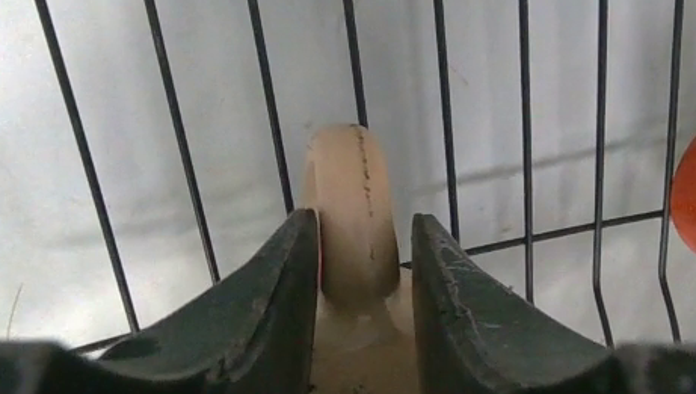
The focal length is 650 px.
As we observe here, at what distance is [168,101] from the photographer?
20.4cm

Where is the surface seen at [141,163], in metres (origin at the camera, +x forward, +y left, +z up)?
(0.210, 0.066, 0.011)

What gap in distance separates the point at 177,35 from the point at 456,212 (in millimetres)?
113

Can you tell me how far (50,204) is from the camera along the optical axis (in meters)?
0.210

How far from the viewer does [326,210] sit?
0.461ft

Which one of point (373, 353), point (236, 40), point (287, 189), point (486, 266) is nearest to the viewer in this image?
point (373, 353)

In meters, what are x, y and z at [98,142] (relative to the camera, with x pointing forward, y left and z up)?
(0.205, 0.078, 0.017)

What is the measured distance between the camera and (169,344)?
0.077 metres

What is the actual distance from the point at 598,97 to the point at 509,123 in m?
0.034

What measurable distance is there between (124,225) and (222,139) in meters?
0.044

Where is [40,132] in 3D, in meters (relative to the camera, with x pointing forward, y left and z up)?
(0.200, 0.094, 0.020)

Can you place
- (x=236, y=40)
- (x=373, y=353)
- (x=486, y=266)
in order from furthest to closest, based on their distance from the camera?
(x=486, y=266)
(x=236, y=40)
(x=373, y=353)

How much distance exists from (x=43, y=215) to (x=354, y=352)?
0.420 feet

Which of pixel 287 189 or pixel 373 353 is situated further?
pixel 287 189

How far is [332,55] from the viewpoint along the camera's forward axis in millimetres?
207

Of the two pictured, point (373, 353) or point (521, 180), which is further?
point (521, 180)

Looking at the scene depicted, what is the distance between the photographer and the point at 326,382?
13.0 cm

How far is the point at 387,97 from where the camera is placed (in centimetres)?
21.5

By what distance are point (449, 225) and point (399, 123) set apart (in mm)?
45

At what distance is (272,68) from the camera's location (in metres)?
0.205

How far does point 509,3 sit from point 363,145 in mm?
96

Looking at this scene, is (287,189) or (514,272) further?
(514,272)

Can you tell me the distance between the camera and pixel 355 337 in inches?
5.33
